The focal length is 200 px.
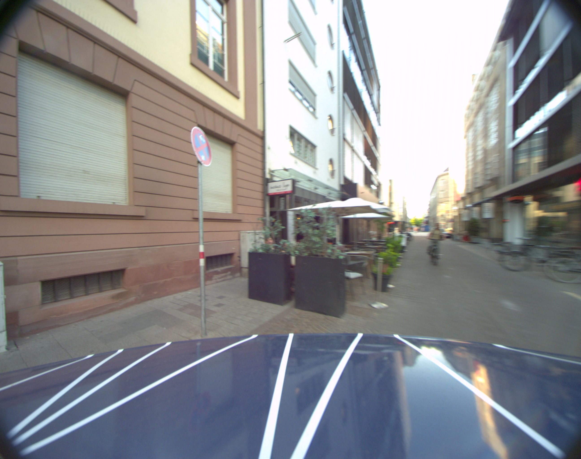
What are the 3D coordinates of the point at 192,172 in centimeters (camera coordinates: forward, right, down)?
(312, -152, -90)

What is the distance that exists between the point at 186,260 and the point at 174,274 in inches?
15.6

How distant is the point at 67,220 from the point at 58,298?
1.25 metres

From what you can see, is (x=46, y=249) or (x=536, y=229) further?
(x=536, y=229)

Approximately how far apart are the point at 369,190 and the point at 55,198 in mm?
24866

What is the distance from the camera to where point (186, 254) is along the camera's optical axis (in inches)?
188

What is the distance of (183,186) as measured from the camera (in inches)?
188

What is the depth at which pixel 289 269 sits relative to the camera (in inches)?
160

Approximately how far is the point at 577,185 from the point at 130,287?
1756cm

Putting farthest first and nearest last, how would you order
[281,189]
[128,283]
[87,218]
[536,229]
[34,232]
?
[536,229], [281,189], [128,283], [87,218], [34,232]

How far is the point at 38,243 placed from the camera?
2.93m

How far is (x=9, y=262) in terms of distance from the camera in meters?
2.73

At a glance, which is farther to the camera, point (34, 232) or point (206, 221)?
point (206, 221)

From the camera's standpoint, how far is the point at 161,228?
4.36 meters

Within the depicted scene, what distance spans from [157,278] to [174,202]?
1650 mm

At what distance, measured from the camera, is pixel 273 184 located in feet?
25.9

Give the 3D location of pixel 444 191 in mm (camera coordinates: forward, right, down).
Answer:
(64351, 48137, -12552)

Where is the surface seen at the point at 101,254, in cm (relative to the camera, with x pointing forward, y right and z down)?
(353, -329, 39)

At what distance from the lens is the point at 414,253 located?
1383 cm

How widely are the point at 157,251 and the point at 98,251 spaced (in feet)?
3.05

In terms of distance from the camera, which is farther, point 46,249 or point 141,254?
point 141,254

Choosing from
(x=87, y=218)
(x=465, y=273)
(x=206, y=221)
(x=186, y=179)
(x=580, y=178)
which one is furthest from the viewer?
(x=580, y=178)

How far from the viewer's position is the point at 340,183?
47.0 ft
